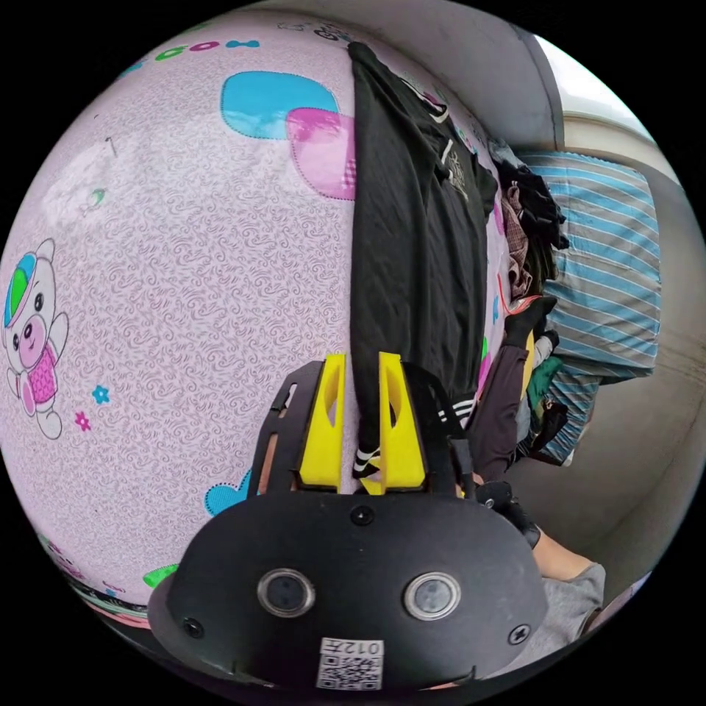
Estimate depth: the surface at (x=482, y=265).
439 mm
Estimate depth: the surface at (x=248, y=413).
178 mm
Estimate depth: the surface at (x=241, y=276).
153 mm
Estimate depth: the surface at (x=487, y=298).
541 mm
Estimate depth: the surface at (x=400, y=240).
255 mm
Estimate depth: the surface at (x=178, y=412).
136 mm
